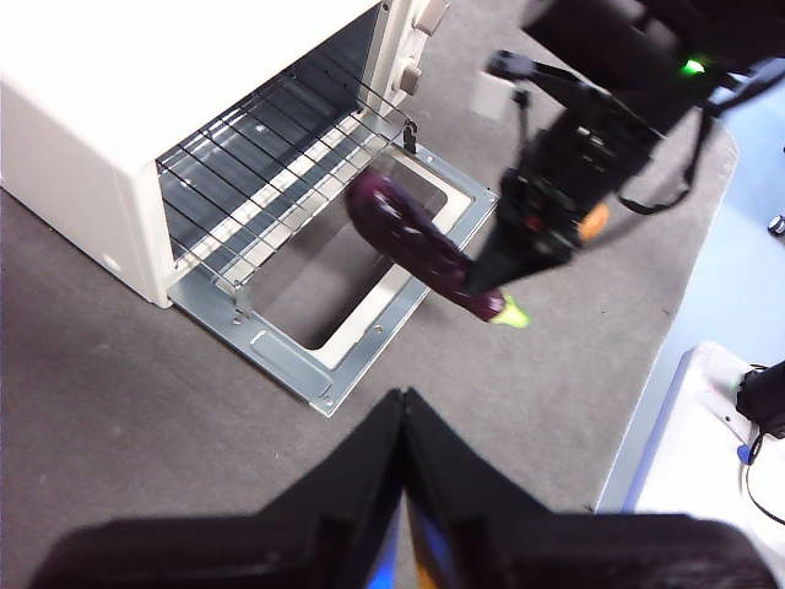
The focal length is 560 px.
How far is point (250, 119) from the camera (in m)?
0.574
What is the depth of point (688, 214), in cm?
70.0
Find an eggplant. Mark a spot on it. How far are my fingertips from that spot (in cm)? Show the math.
Where the fingertips would meet: pixel (406, 428), depth ~ 12.3 cm
Eggplant: pixel (388, 217), depth ~ 37.7 cm
Forward = object depth - fingertip depth = 37.7 - 12.3 = 25.4 cm
Right of the fingertips ~ -1.0 cm
Down from the fingertips ~ -8.2 cm
Straight-line distance = sqrt(forward**2 + right**2 + down**2) = sqrt(25.4**2 + (-1.0)**2 + (-8.2)**2) = 26.7 cm
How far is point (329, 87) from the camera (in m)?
0.580
